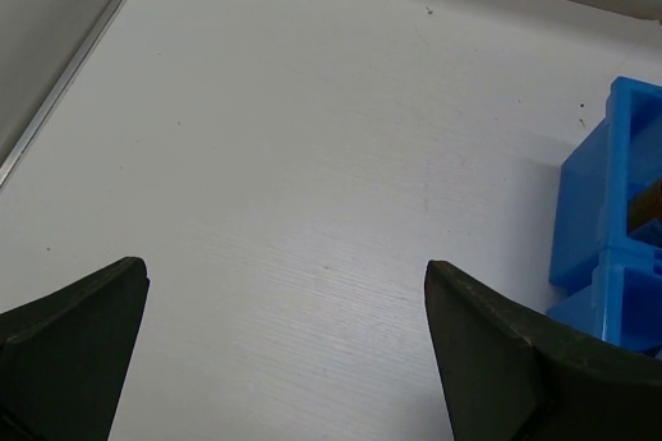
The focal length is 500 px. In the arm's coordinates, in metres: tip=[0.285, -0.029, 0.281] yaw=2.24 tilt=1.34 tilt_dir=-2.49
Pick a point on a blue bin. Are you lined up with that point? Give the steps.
Blue bin: at (638, 295)
Going straight down, the gripper lands at: (269, 387)
Gap right in the image ≈ 0.258 m
Gap up in the image ≈ 0.054 m
Image right, in the arm's axes = (cos(yaw), sin(yaw)) = (cos(2.24), sin(2.24)) = (-0.620, 0.784)
Image up, in the arm's axes = (-sin(yaw), cos(yaw)) = (-0.784, -0.620)
Move = gap right · image right + gap up · image up = 0.258 · (-0.620, 0.784) + 0.054 · (-0.784, -0.620) = (-0.202, 0.169) m
New position = tip + move = (0.285, -0.029) + (-0.202, 0.169) = (0.083, 0.140) m
Length of the move = √((-0.202)² + 0.169²) = 0.263 m
Lined up (within 0.02 m)? 0.263 ≥ 0.02, so no
